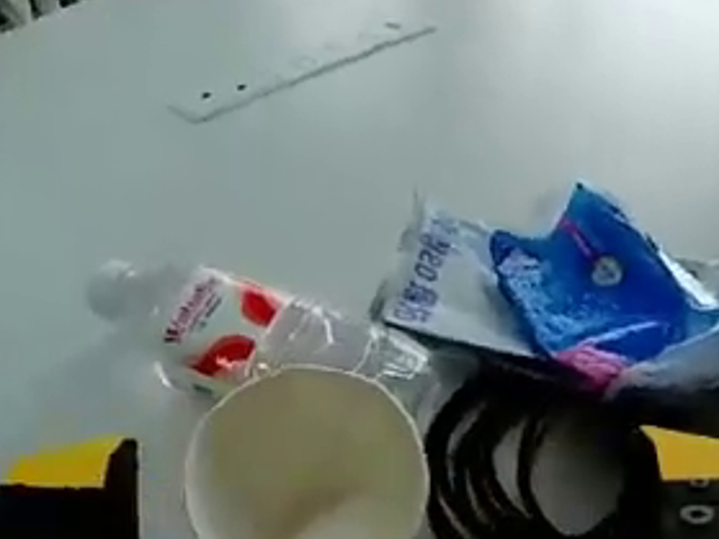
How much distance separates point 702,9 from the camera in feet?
2.040

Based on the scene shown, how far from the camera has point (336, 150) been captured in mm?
392

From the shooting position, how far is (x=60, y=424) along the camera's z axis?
0.789 ft

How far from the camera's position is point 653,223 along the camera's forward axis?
316 mm

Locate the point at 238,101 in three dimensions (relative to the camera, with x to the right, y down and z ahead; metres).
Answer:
(-0.108, -0.146, 0.456)

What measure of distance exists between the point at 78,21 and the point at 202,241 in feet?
2.047

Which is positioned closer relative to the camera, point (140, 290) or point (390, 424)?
point (390, 424)

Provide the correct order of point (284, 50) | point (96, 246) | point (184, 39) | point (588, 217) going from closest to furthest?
point (588, 217) → point (96, 246) → point (284, 50) → point (184, 39)

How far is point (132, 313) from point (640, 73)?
499mm

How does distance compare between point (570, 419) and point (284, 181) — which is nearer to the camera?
point (570, 419)

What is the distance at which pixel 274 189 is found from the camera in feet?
1.191

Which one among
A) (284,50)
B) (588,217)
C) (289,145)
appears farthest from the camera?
(284,50)

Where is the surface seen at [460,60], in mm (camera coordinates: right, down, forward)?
(97, -201, 492)

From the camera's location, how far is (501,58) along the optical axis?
49.5 cm

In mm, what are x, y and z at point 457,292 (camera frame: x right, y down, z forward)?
(46, 11, 253)

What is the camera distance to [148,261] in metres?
0.320

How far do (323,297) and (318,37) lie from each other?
373 millimetres

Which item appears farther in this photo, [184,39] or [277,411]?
[184,39]

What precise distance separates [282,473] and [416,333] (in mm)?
88

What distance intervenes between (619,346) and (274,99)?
36.3cm

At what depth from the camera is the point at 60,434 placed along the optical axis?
236 mm

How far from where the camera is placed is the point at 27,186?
1.278 feet

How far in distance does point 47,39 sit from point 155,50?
0.257 m
